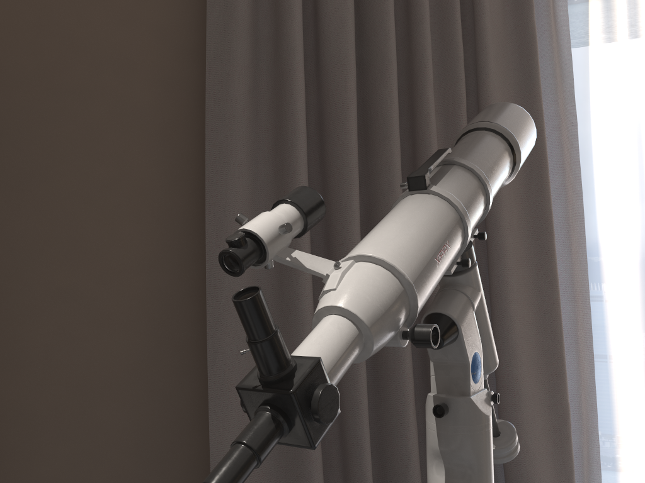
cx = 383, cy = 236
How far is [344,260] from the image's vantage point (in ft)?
1.84

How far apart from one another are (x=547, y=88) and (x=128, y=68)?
1.11 m

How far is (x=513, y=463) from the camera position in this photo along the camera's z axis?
1318mm

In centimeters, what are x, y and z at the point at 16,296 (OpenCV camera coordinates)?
(-79, 13, 119)

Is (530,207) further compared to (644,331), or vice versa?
(644,331)

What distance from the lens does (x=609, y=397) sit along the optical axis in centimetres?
165

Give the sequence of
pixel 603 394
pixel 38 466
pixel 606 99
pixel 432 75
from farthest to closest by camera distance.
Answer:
pixel 606 99 > pixel 603 394 > pixel 432 75 > pixel 38 466

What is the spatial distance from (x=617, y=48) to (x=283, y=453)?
1536 mm

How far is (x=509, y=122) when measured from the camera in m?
0.92

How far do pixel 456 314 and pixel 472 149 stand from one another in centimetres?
25

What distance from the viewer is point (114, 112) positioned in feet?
4.22

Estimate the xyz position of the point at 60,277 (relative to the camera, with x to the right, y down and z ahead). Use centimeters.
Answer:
(-71, 9, 122)

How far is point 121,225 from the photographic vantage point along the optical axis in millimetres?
1272

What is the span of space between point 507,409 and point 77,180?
44.6 inches

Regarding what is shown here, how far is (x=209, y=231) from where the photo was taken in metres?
1.25

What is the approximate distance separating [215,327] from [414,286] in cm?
81

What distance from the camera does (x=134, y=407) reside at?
125cm

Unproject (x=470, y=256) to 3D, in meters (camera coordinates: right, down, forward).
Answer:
(0.12, 0.03, 0.75)

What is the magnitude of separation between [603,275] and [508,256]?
0.46 m

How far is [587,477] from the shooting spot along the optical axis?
1.48m

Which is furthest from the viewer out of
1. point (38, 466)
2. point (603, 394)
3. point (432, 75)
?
point (603, 394)

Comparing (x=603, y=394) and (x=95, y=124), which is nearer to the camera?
(x=95, y=124)

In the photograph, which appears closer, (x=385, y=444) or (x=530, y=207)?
(x=385, y=444)
